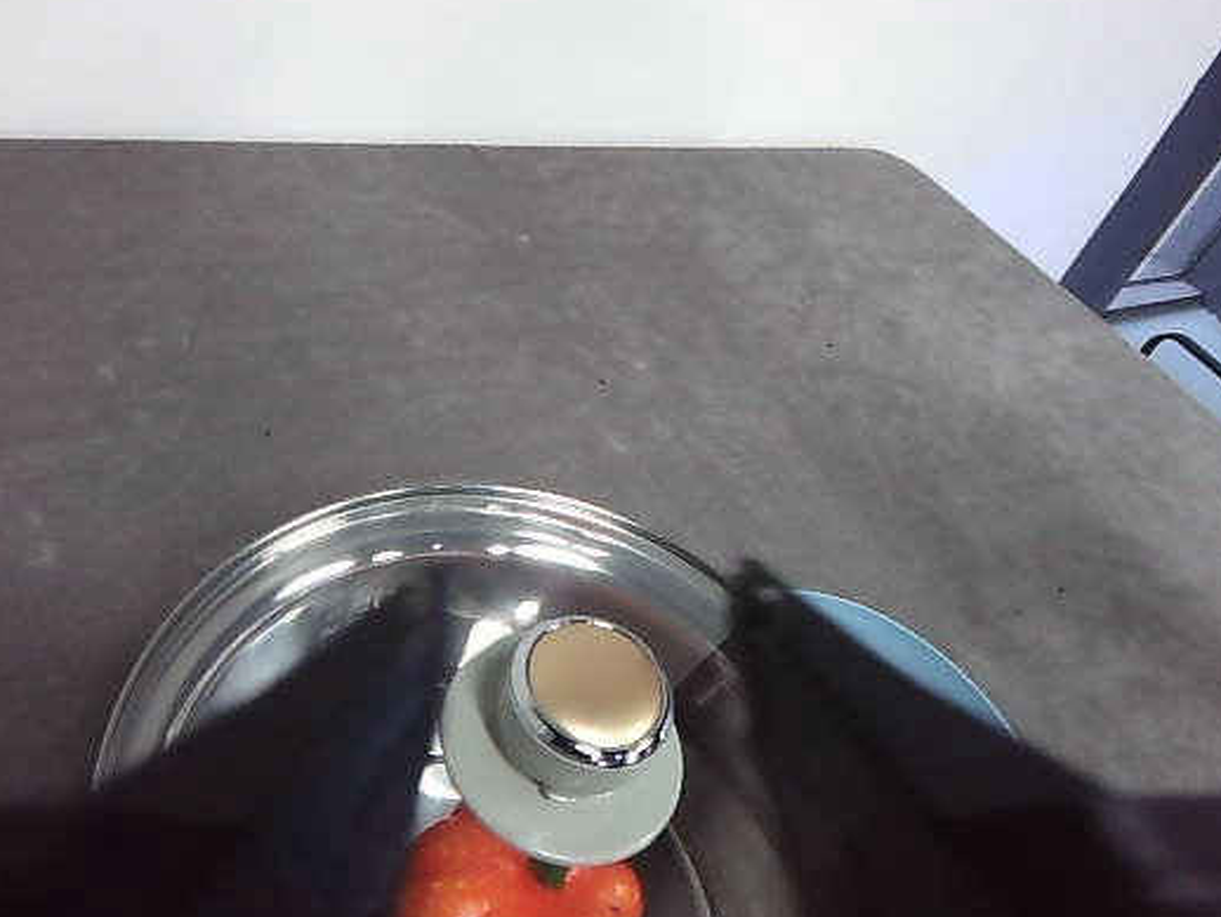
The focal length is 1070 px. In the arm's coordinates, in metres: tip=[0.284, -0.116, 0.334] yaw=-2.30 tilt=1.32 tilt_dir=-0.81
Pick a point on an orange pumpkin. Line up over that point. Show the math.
Orange pumpkin: at (505, 889)
Spot straight below the gripper: below the image
Gap right in the image ≈ 0.038 m
Gap up in the image ≈ 0.082 m
Image right, in the arm's axes = (cos(yaw), sin(yaw)) = (cos(-2.30), sin(-2.30)) = (-0.666, -0.746)
Image up, in the arm's axes = (-sin(yaw), cos(yaw)) = (0.746, -0.666)
Move = gap right × image right + gap up × image up = 0.038 × (-0.666, -0.746) + 0.082 × (0.746, -0.666) = (0.036, -0.083) m
Goal = tip + move = (0.284, -0.116) + (0.036, -0.083) = (0.320, -0.199) m
Length of the move = √(0.036² + (-0.083)²) = 0.090 m
Lined up to begin with (within 0.02 m)? 0.090 ≥ 0.02, so no
